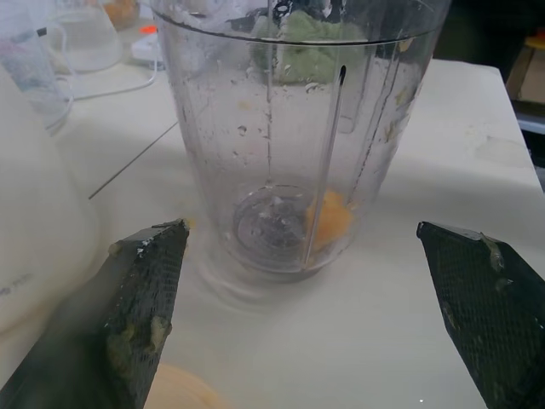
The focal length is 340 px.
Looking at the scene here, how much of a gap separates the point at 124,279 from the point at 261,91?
7.4 cm

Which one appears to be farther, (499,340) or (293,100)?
(293,100)

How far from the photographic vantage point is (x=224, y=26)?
0.10 meters

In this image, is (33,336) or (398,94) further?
(33,336)

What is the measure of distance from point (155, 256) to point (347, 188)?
106 mm

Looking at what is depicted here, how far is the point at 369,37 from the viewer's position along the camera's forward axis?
98mm

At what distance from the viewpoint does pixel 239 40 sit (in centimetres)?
9.9

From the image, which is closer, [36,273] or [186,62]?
[186,62]

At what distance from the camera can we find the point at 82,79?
0.45 m

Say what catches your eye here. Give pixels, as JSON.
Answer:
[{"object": "orange segment", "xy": [329, 218]}]

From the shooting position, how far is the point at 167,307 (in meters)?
0.08

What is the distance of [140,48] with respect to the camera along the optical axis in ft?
1.59

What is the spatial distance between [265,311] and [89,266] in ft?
0.40

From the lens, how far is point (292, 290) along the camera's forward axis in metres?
0.22

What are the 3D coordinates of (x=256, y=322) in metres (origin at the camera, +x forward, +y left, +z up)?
(0.203, 0.008, -0.070)

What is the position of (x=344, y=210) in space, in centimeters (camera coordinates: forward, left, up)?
(17.6, -3.9, -0.2)

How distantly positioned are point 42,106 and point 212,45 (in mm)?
347

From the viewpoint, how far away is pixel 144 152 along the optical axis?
1.101 ft
